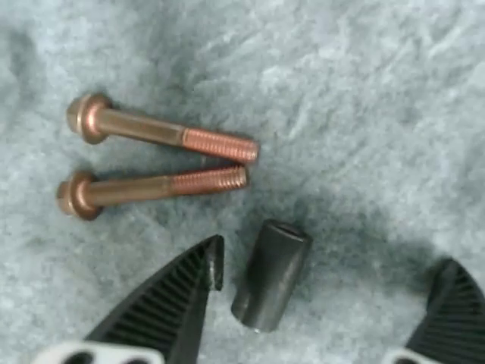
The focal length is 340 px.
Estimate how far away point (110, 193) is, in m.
0.14
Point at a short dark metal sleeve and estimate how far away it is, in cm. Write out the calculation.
Pixel: (271, 273)
Endpoints: (250, 327), (290, 224)
Size in the image = √((290 - 250)² + (327 - 224)²) = 110 px
True size ≈ 3.9 cm
Distance from the camera = focal length × true size / size in the image = 340 × 3.9 / 110 = 12.1 cm
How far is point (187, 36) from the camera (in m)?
0.13
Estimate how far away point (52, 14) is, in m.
0.15
